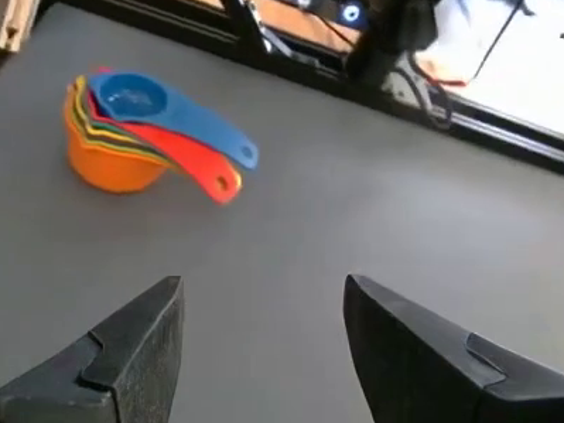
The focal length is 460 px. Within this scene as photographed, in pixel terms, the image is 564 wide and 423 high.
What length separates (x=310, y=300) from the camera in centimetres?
35.8

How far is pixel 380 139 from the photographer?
535mm

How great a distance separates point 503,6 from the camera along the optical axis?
369.0 centimetres

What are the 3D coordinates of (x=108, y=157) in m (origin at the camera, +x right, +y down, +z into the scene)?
(-0.123, -0.038, 0.317)

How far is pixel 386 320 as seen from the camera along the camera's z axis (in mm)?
86

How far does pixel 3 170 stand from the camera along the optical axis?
327 mm

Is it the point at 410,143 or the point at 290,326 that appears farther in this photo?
the point at 410,143

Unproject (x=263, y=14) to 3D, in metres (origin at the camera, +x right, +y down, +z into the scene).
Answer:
(-0.026, -0.261, 0.621)

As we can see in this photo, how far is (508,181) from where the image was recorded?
1.878 feet

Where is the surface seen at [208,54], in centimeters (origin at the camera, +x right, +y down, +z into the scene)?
(-8.4, -17.7, 52.0)

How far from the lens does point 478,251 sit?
0.470 meters

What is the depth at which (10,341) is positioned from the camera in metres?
0.257

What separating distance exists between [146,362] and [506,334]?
411mm

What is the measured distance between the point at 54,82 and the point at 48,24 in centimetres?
9.1

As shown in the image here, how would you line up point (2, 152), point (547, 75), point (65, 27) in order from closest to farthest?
point (2, 152), point (65, 27), point (547, 75)

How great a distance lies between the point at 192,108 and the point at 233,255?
0.116 metres

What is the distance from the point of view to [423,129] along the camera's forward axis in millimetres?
581

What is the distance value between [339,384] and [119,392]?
28.7cm

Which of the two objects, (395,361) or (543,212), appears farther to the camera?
(543,212)

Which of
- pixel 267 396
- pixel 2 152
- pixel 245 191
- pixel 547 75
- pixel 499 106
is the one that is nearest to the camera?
pixel 267 396

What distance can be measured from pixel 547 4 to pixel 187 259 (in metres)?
4.616

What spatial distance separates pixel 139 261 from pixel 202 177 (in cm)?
7.6

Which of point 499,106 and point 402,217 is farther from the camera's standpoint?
point 499,106
